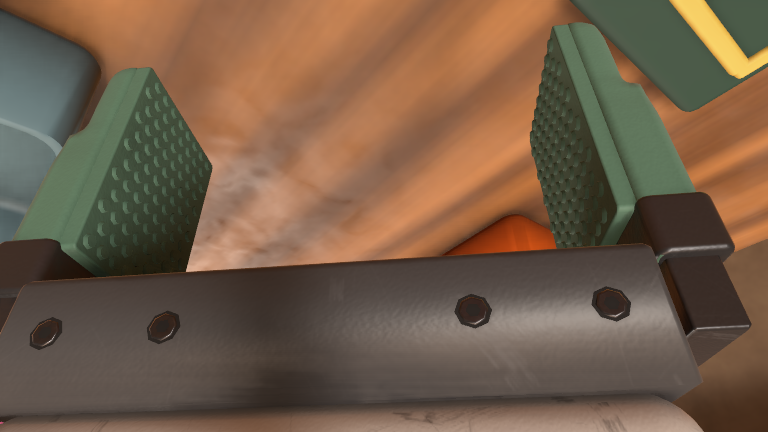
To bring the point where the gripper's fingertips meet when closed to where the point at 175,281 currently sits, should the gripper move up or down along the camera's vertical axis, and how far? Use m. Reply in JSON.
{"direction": "down", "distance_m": 0.039}

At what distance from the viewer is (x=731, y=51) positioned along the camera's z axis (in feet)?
0.622

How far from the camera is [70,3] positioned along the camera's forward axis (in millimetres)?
172

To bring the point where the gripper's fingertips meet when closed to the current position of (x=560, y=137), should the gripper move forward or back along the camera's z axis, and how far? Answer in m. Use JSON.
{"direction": "back", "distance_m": 0.020}

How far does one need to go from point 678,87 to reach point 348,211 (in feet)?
0.579

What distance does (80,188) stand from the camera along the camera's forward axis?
0.309 feet

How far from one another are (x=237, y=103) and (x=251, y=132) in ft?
0.060

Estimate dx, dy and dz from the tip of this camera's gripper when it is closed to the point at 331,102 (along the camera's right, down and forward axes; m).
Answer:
(-0.017, -0.022, 0.089)

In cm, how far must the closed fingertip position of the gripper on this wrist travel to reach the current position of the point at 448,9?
8.1

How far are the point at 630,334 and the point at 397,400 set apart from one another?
0.030 m

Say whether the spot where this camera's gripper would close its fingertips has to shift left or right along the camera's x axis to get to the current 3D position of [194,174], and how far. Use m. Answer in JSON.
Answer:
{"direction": "left", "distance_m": 0.046}

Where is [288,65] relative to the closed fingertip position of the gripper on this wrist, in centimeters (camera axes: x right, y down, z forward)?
(-3.3, -3.3, 7.1)

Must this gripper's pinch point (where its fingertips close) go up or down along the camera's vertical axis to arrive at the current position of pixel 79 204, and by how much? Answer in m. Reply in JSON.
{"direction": "down", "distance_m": 0.027}

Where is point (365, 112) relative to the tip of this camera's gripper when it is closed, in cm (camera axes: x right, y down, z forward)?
(-0.1, -1.9, 9.5)

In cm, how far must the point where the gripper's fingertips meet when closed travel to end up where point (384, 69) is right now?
8.3

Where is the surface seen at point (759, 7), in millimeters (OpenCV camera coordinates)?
(139, -77, 177)

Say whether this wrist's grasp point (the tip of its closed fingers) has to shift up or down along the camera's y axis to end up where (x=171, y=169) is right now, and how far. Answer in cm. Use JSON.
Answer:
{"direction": "down", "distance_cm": 1.8}

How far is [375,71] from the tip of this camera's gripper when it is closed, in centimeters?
8.3

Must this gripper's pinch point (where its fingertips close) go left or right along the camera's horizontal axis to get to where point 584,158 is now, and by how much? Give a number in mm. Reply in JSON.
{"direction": "right", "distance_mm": 45}

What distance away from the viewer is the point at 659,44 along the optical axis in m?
0.187
